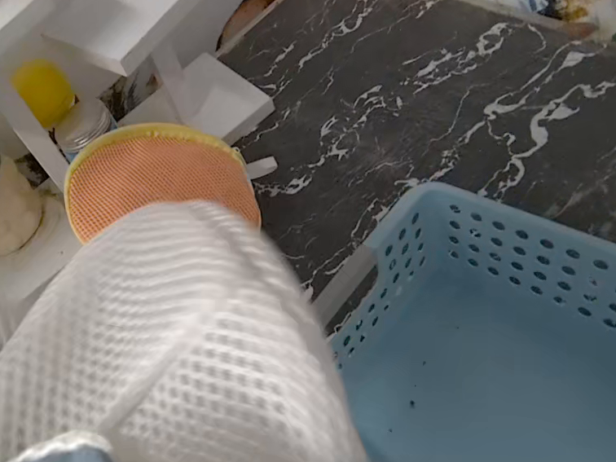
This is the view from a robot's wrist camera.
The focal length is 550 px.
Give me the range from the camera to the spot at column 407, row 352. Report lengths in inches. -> The camera is 17.2 in from the spot at column 407, row 352.
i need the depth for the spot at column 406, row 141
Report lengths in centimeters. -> It's 57.2 cm away.
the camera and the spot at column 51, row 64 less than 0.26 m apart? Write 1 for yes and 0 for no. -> 0
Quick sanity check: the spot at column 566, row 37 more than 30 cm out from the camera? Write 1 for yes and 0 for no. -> 1
